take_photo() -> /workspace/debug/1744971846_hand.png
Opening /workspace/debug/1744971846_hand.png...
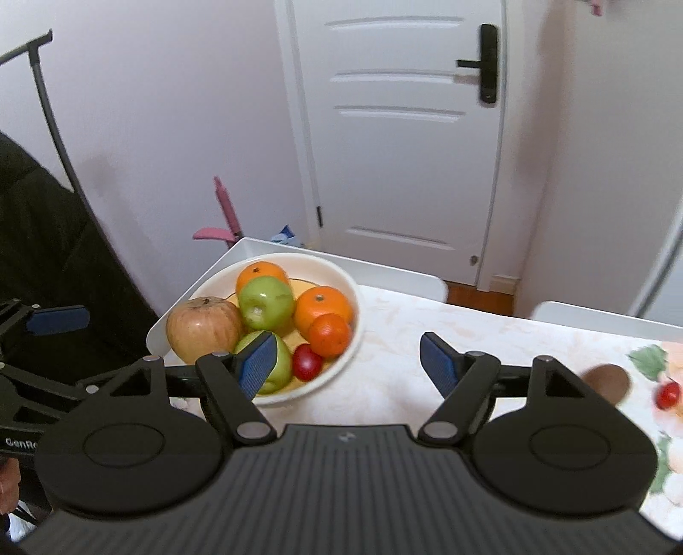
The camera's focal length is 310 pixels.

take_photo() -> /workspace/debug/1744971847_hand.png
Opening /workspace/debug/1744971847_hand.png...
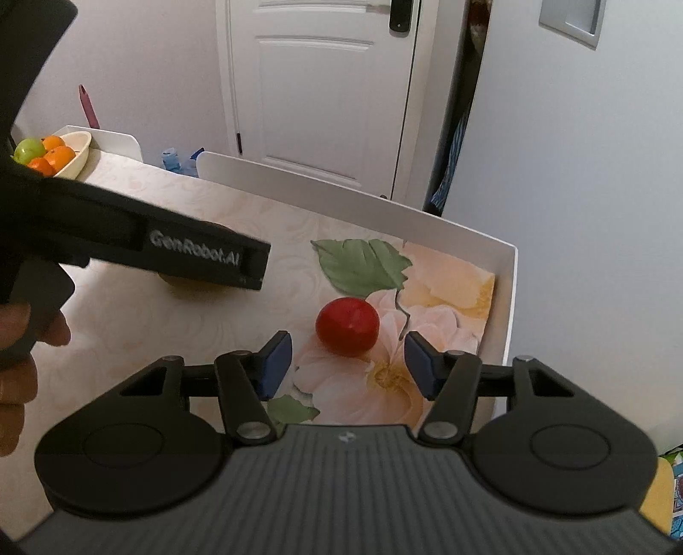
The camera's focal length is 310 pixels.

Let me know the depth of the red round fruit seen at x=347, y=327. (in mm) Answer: 160
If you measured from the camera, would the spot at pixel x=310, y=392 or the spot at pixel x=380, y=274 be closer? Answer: spot at pixel x=310, y=392
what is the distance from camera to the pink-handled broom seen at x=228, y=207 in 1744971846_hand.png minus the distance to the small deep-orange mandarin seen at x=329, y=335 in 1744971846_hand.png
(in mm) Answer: 276
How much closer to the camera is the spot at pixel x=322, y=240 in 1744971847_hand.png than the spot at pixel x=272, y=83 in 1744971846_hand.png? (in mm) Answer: 827
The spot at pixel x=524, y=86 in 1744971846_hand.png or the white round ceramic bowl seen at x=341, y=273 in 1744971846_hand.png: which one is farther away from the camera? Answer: spot at pixel x=524, y=86 in 1744971846_hand.png
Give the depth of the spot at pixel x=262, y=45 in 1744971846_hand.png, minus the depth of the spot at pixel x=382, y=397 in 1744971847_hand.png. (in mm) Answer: 790
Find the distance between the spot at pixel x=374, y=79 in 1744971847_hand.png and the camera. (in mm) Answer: 957
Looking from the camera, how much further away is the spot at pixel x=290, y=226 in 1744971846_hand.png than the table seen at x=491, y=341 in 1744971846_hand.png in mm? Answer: 1116
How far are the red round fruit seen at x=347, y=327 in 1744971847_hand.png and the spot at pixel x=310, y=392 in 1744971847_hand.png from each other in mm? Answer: 40
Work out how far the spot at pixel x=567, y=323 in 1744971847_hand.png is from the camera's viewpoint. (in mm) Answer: 298
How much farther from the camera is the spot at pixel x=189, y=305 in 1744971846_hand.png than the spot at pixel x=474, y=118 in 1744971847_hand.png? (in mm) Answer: 54
